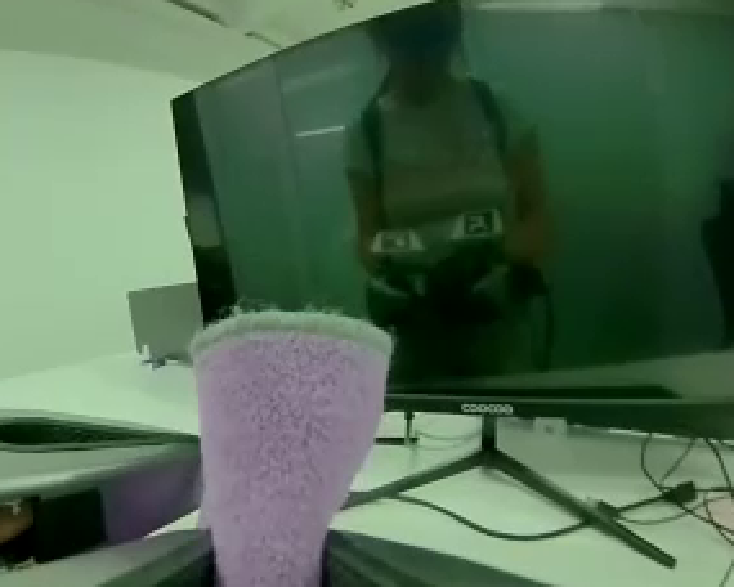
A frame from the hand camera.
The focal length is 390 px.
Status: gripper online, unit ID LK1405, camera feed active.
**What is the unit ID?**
The unit ID is LK1405.

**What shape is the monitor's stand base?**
A spread V shape

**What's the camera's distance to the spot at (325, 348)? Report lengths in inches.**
4.0 inches

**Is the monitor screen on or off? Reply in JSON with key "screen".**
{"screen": "off"}

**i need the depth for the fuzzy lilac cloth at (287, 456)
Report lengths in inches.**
3.4 inches

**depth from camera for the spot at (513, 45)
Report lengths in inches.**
11.8 inches

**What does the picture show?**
A gripper holds a fuzzy purple cloth in front of a curved monitor on a white desk, with a person reflected in the dark screen and cables lying nearby.

